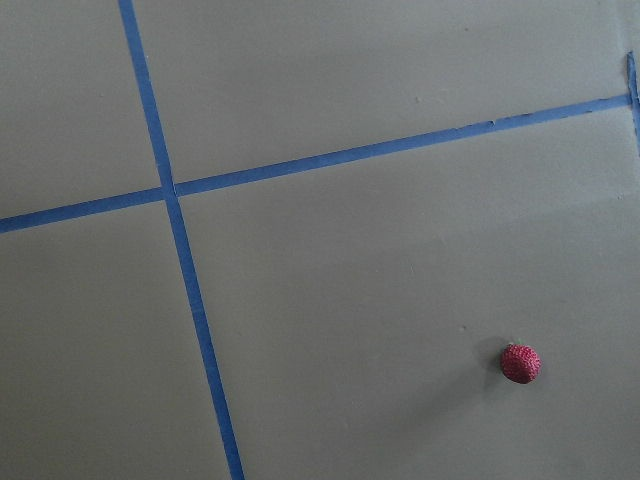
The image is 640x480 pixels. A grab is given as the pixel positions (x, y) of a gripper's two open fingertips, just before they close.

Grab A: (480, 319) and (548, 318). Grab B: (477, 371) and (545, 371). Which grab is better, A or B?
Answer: B

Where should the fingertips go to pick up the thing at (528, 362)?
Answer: [[482, 337], [548, 363]]

